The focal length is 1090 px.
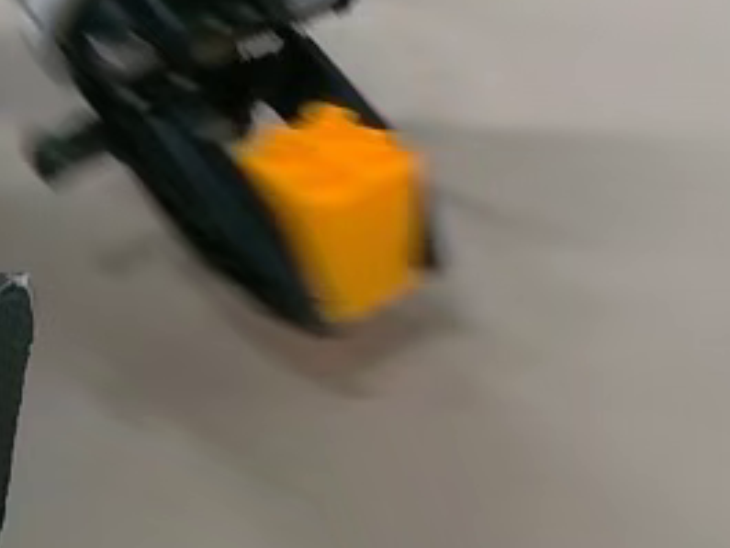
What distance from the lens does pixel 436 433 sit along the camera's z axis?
0.256 metres

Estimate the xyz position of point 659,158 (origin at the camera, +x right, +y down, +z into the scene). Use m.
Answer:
(0.091, -0.036, 0.342)

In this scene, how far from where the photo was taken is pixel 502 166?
0.337 meters

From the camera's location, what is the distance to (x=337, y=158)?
0.805 feet

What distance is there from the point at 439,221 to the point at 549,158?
48mm

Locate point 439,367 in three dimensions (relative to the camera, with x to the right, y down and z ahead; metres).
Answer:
(0.018, 0.023, 0.272)

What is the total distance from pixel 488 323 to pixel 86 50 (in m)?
0.122

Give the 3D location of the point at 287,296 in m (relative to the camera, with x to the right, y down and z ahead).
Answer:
(-0.017, 0.005, 0.244)

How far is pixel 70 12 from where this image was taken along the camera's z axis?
25.5 cm

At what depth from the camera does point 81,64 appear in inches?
10.23

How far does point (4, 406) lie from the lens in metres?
0.091

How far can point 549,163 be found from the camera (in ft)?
1.111

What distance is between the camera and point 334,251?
240 mm

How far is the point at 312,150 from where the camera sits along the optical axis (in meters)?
0.248
